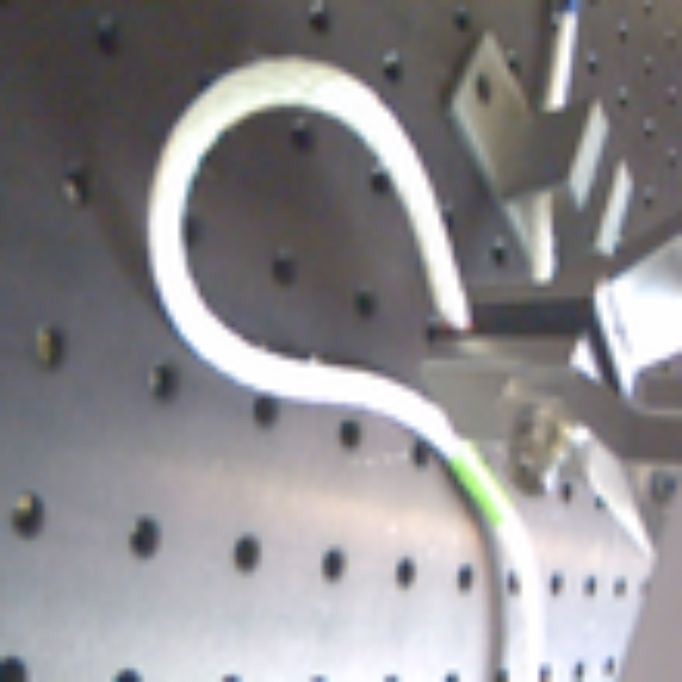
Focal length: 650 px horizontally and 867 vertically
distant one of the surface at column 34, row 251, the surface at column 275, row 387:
the surface at column 275, row 387
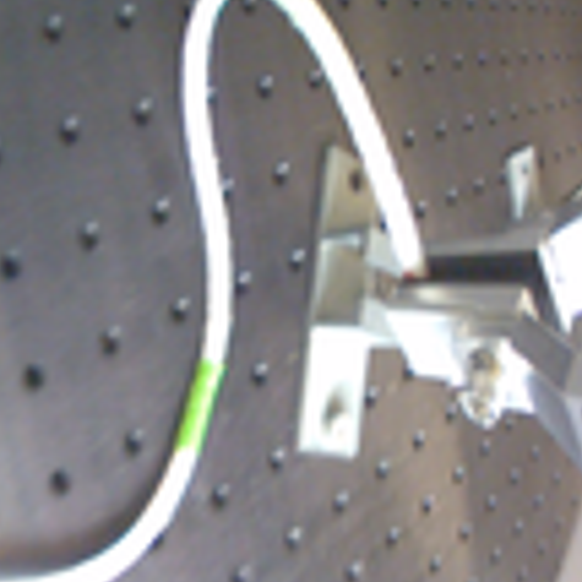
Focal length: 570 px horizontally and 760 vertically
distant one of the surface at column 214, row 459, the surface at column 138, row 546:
the surface at column 214, row 459
